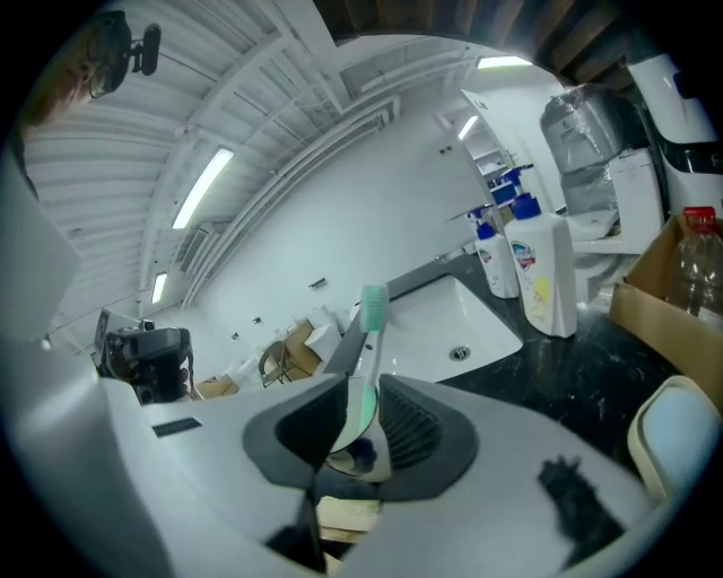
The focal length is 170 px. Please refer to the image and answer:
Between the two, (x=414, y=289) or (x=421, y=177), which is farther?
(x=421, y=177)

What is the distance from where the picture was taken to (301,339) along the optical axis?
237.7 centimetres

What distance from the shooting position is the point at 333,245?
2.419 metres

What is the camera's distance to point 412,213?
210.7cm

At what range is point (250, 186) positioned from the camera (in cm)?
205.9

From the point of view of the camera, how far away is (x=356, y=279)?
2513 millimetres

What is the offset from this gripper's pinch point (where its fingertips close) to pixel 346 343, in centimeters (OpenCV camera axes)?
(-3.9, 10.5, 36.4)

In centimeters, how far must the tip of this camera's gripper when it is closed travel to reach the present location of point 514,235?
21.9

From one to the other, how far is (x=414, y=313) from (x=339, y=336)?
2.212 m

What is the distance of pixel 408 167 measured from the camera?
193.5cm

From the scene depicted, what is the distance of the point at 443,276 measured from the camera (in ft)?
1.935

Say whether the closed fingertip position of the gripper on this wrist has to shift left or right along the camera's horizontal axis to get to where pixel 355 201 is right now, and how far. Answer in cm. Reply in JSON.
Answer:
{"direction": "left", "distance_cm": 9.1}

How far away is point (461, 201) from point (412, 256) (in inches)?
39.94

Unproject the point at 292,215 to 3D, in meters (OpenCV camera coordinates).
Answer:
(-1.082, -1.133, 2.386)

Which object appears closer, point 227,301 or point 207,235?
point 207,235

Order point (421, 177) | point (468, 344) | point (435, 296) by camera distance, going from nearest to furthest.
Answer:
point (468, 344)
point (435, 296)
point (421, 177)

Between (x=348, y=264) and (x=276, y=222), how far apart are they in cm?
137.9

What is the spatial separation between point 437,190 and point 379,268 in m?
1.339

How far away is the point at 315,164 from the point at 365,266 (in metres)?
1.612

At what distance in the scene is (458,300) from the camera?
54.0 cm

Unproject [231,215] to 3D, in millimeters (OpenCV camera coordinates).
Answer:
(-2241, -1257, 2343)

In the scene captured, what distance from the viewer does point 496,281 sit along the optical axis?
0.262 meters

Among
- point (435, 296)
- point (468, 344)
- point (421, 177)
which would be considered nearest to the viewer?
point (468, 344)

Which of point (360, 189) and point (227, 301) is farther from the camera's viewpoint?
point (227, 301)

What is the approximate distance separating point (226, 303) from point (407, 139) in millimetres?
4508

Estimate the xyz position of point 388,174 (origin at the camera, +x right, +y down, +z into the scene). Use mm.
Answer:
(342, -1526, 2007)

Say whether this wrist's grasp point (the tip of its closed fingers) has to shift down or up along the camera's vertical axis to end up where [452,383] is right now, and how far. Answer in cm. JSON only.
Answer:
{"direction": "down", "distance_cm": 6.9}
